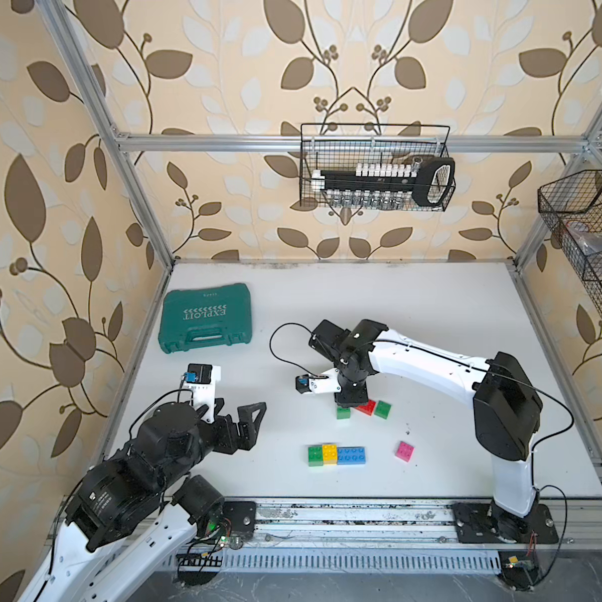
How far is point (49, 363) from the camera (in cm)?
74.4
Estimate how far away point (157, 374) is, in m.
0.98
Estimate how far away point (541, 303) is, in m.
1.17
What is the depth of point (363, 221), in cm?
114.3
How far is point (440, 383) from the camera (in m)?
0.54
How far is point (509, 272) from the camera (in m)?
1.21
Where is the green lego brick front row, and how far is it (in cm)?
(315, 453), 81.3 cm
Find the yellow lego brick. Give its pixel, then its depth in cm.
(330, 451), 81.3 cm
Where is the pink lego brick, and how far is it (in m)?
(404, 451), 0.832 m
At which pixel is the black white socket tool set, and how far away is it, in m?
(428, 181), 0.848 m
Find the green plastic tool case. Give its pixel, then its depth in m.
(221, 315), 1.034 m
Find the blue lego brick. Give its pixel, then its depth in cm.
(344, 455), 82.7 cm
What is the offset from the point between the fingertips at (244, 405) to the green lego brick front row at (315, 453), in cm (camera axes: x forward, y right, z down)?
12.9, 13.0, 14.3
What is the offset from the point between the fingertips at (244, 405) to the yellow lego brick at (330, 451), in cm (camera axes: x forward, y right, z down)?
12.8, 16.3, 13.8
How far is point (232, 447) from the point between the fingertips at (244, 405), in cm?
11.2
